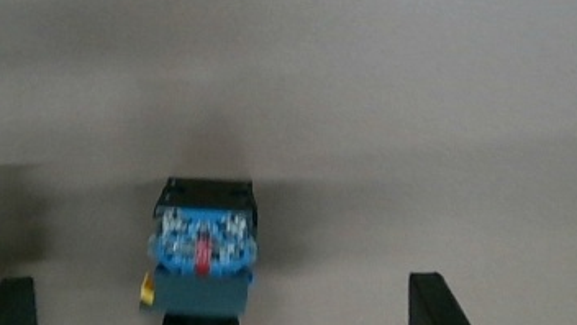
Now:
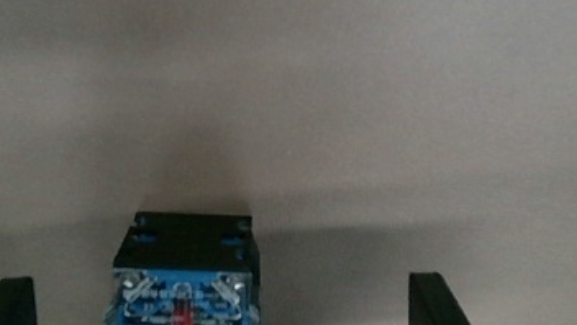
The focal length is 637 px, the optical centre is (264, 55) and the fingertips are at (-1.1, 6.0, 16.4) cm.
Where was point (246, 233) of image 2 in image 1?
[248, 191]
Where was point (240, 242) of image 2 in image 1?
[243, 195]
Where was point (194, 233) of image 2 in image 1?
[210, 189]
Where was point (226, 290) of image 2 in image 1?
[234, 226]
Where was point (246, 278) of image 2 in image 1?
[248, 216]
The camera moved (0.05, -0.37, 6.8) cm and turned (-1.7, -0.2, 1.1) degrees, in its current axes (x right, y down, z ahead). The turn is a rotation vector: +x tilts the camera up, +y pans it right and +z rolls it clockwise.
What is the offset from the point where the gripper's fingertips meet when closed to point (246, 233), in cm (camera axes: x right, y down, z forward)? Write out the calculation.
Match in image 1: (248, 191)
Lens distortion: small
With the camera's turn undone = (248, 191) rotated by (1.7, 0.2, -1.1) degrees = (253, 172)
Shift in y = 172 - 233 = -61 px
Pixels from centre = 172 - 55 = 117 px
Depth = (focal length · move down - pixels from centre · move ahead) / shift = (637 · (-0.37) - 117 · 6.8) / (-61) = (-235.69 - 795.6) / (-61) = -1031.29 / (-61) = 16.9 cm
Right of the camera = (x - centre x) · depth / focal length = (246 - 264) · 16.9 / 637 = -0.5 cm
Down from the camera = (y - centre y) · depth / focal length = (233 - 55) · 16.9 / 637 = 4.7 cm
Offset = (right, down, depth) - fingertips = (-0.5, 4.7, 16.9) - (-1.1, 6.0, 16.4) = (0.6, -1.3, 0.5) cm
Between the fingers? maybe
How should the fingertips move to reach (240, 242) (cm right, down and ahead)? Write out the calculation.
Match in image 1: (243, 195)
Lens distortion: small
With the camera's turn undone = (243, 195) rotated by (1.7, 0.2, -1.1) degrees = (248, 176)
Shift in y = 176 - 242 = -66 px
Pixels from centre = 176 - 55 = 121 px
Depth = (focal length · move down - pixels from centre · move ahead) / shift = (637 · (-0.37) - 121 · 6.8) / (-66) = (-235.69 - 822.8) / (-66) = -1058.49 / (-66) = 16.0 cm
Right of the camera = (x - centre x) · depth / focal length = (240 - 264) · 16.0 / 637 = -0.6 cm
Down from the camera = (y - centre y) · depth / focal length = (242 - 55) · 16.0 / 637 = 4.7 cm
Offset = (right, down, depth) - fingertips = (-0.6, 4.7, 16.0) - (-1.1, 6.0, 16.4) = (0.5, -1.3, -0.4) cm
Between the fingers? maybe
